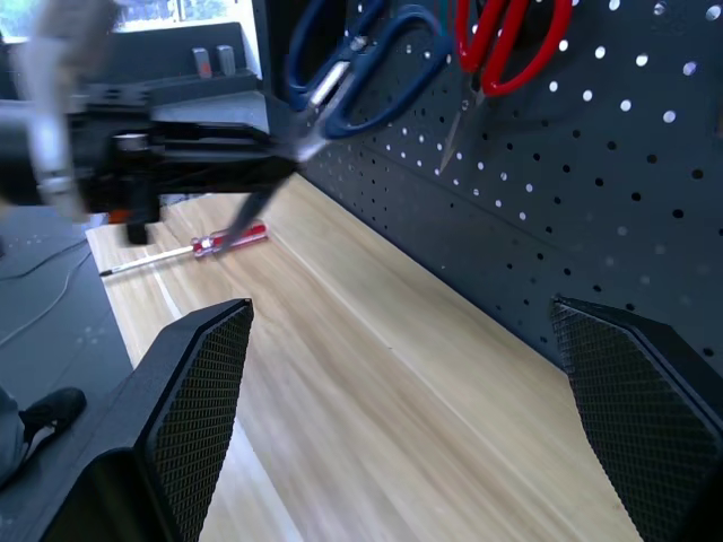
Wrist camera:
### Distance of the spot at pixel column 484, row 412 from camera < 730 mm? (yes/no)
yes

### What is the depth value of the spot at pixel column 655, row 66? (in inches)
9.0

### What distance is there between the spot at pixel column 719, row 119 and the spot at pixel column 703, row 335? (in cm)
12.8

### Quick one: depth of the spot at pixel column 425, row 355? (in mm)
385

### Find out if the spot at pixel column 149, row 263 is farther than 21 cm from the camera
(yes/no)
yes

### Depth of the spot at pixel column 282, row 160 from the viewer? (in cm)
23.9

